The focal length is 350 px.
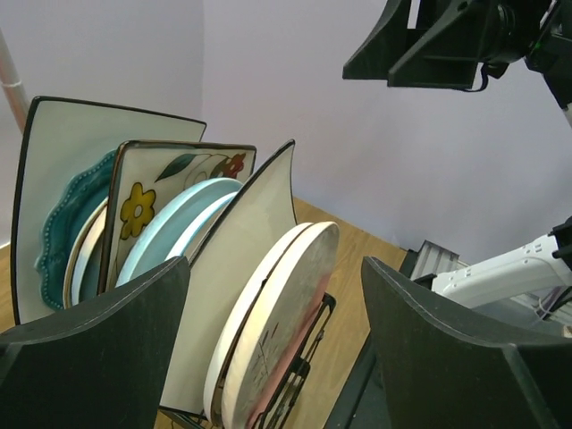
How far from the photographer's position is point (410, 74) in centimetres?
29.6

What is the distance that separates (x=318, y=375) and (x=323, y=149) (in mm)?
558

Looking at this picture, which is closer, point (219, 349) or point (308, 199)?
point (219, 349)

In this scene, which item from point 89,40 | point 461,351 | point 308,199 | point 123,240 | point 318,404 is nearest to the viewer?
point 461,351

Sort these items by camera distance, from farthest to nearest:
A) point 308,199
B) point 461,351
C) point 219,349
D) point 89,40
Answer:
1. point 308,199
2. point 89,40
3. point 219,349
4. point 461,351

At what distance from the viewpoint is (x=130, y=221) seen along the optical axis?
0.910 ft

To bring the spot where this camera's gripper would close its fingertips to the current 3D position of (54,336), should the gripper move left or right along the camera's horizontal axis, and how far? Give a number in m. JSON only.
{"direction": "left", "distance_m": 0.039}

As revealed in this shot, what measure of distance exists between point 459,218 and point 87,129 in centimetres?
80.8

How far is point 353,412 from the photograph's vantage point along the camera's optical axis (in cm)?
57.0

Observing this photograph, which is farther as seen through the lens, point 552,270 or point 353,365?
point 353,365

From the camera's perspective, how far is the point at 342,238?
0.890 m

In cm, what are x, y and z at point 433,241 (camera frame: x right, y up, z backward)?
(38.0, -6.0, -91.5)

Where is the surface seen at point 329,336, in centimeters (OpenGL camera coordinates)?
(7.8, -22.5, -66.9)

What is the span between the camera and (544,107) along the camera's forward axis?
2.161ft

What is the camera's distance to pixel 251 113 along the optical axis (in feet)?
3.204

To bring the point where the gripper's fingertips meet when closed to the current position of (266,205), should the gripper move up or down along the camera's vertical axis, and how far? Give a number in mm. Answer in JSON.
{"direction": "up", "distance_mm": 31}

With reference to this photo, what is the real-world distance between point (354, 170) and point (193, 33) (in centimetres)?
54.2

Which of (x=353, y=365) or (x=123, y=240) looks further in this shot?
(x=353, y=365)

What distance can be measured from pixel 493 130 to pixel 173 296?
78.2 centimetres

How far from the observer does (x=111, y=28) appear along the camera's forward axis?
704 mm

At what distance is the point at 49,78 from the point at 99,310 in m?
0.748

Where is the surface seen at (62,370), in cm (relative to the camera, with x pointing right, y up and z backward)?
(-4.3, -2.9, -6.6)

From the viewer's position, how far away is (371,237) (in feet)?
2.991

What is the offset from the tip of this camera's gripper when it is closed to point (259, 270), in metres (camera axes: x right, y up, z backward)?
(-0.015, -0.020, -0.113)

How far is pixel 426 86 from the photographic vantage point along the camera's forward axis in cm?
30.3

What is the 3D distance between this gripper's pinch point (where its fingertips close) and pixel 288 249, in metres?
0.127
